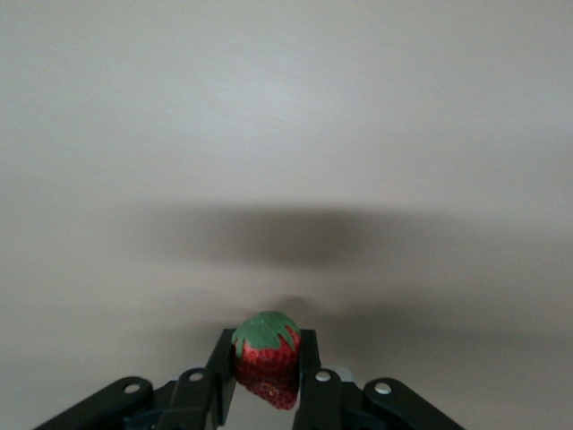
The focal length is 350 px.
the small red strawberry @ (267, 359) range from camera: 13 cm
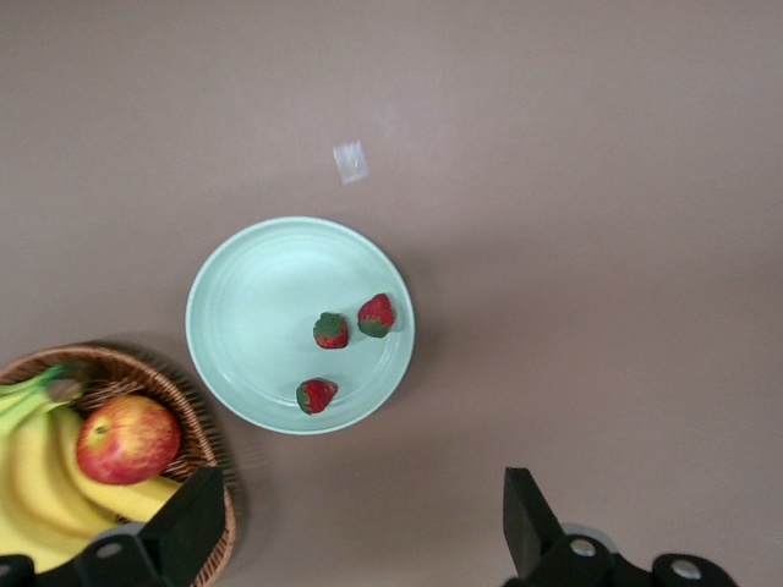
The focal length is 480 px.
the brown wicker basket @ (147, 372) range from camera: 41 cm
